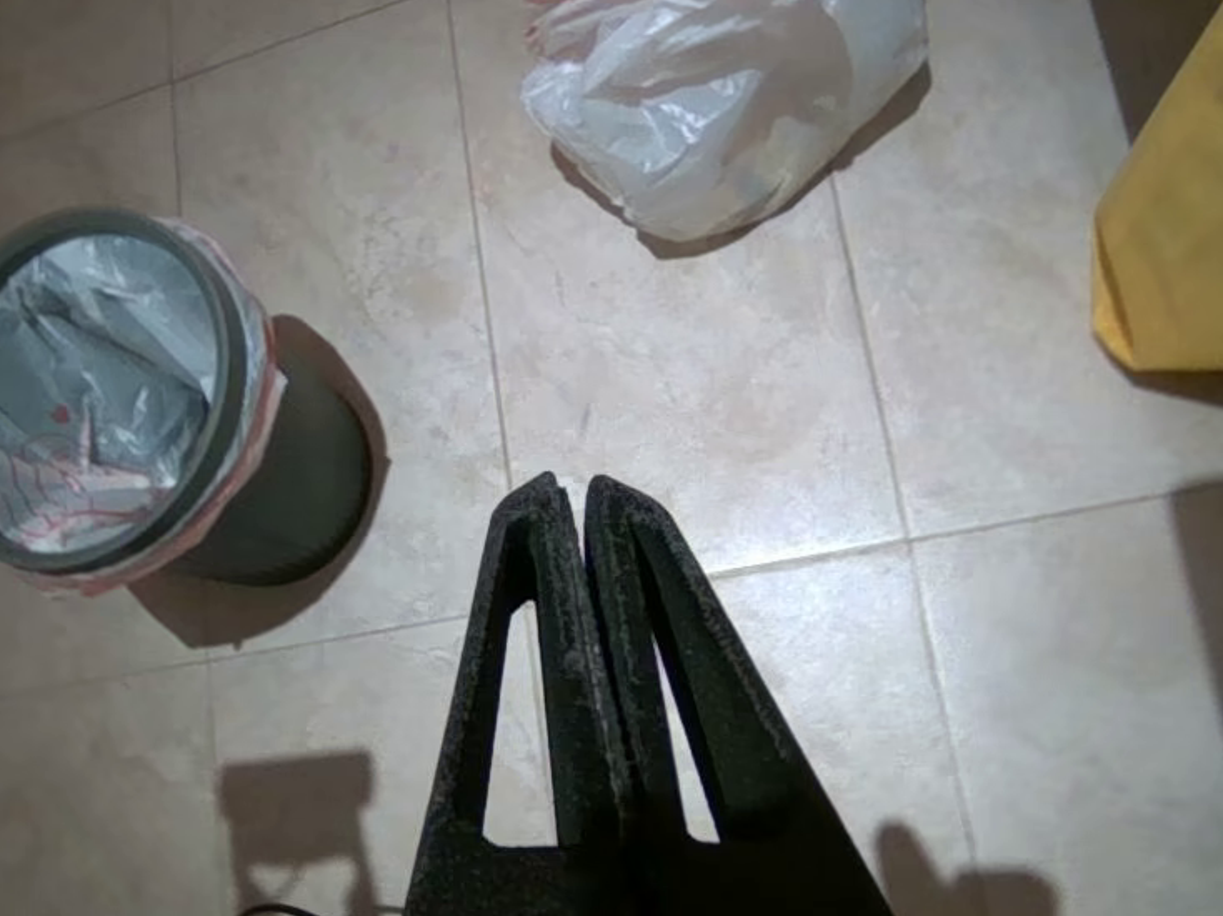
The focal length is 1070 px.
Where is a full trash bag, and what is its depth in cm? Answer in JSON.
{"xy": [718, 84], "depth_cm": 72.0}
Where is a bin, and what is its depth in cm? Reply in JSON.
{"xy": [292, 483], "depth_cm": 83.0}
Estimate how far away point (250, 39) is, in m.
1.106
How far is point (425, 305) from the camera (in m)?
0.967
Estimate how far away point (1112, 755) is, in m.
0.727
